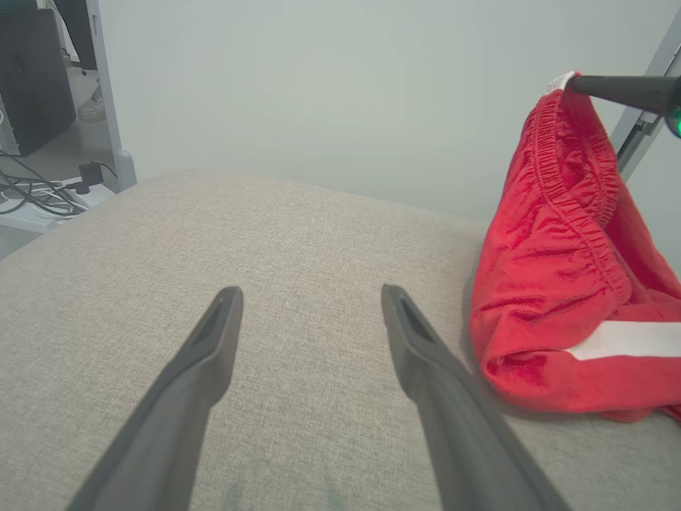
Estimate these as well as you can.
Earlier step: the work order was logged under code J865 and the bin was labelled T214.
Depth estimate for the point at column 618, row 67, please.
~57.3 cm
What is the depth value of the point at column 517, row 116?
~63.7 cm
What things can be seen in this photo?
A pair of grey gripper fingers, a piece of clothing, a dark rod-like tool, a pale panel, some cables and a fabric-covered surface are in view.
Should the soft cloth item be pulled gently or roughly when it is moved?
Gently
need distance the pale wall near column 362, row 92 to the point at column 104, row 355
~60.8 cm
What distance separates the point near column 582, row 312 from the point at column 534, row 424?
~7.4 cm
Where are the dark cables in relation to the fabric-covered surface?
Behind it, on the left
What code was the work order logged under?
The work order was logged under code J865.
